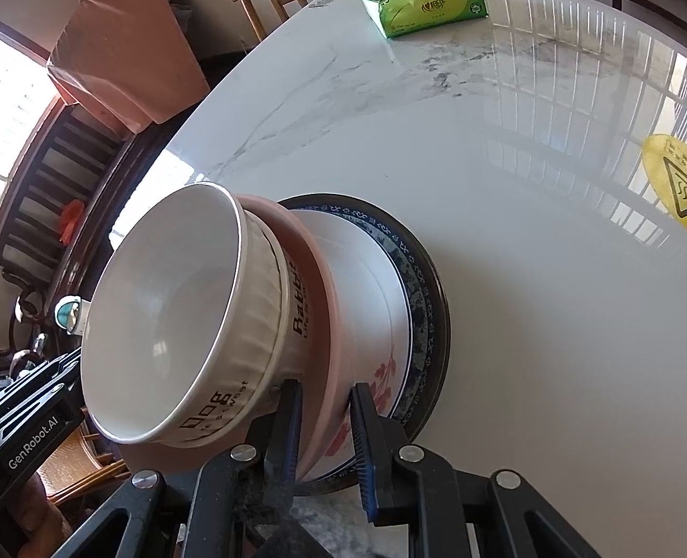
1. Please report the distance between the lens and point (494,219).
7.6 inches.
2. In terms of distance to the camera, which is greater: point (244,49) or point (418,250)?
Point (244,49).
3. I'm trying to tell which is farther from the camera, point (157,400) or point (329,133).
Point (329,133).
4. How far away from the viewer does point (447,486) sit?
2.4 inches.
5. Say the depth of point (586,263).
6.3 inches.
